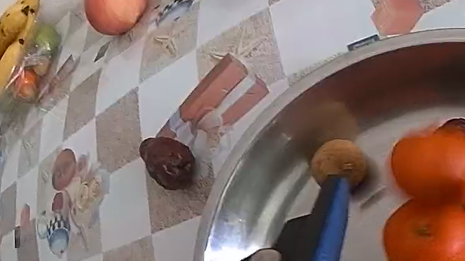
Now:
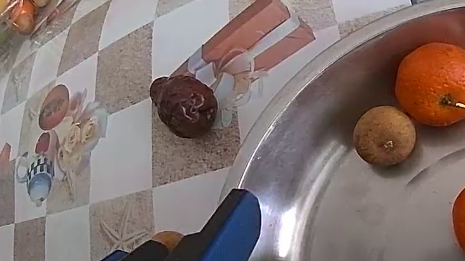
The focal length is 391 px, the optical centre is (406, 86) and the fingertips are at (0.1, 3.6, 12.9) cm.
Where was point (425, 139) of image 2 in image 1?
[368, 172]
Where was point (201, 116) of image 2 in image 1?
[181, 171]
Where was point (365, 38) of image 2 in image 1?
[301, 93]
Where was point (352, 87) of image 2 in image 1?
[299, 134]
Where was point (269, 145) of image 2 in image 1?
[230, 194]
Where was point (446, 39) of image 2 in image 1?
[376, 81]
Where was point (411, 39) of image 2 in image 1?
[344, 85]
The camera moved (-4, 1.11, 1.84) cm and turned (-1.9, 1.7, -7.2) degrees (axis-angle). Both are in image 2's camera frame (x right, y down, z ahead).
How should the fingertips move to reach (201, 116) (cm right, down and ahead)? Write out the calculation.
Match in image 1: (181, 171)
Lens distortion: too large to triangulate
Depth ≈ 17.7 cm
Right of the camera ≈ -10.3 cm
Down from the camera ≈ 1.5 cm
Offset = (right, down, depth) - fingertips = (-10.3, 1.5, 17.7) - (0.1, 3.6, 12.9) = (-10.4, -2.1, 4.8) cm
Between the fingers? no
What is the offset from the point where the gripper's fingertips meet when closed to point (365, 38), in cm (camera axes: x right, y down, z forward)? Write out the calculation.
Match in image 1: (301, 93)
Lens distortion: small
With the camera's turn undone = (301, 93) rotated by (1.9, -1.7, 7.2) degrees = (289, 66)
Shift in x = 289 - 365 = -76 px
Pixels from centre = 289 - 406 = -117 px
Depth = (focal length · move right - pixels from centre · move ahead) / shift = (391 · (-4) - (-117) · 1.84) / (-76) = (-1564 - (-215.28)) / (-76) = -1348.72 / (-76) = 17.7 cm
Right of the camera = (x - centre x) · depth / focal length = (365 - 406) · 17.7 / 391 = -1.9 cm
Down from the camera = (y - centre y) · depth / focal length = (38 - 86) · 17.7 / 391 = -2.2 cm
Offset = (right, down, depth) - fingertips = (-1.9, -2.2, 17.7) - (0.1, 3.6, 12.9) = (-2.0, -5.8, 4.8) cm
Between the fingers? no
